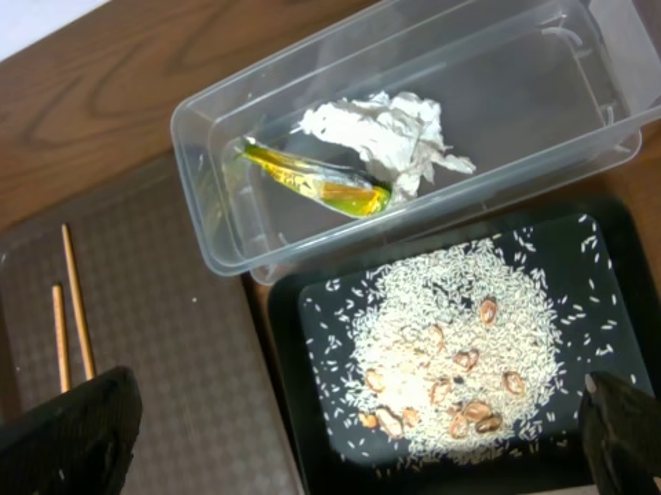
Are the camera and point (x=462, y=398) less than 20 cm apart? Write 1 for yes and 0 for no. 0
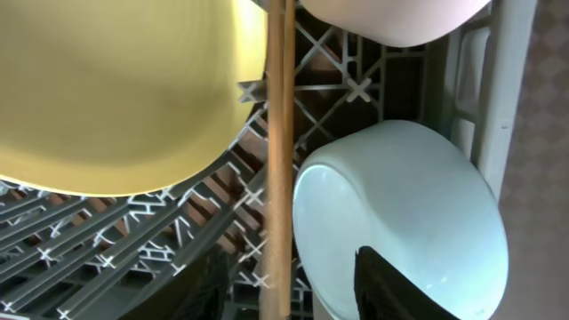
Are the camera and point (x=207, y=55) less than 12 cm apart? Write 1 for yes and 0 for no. 0
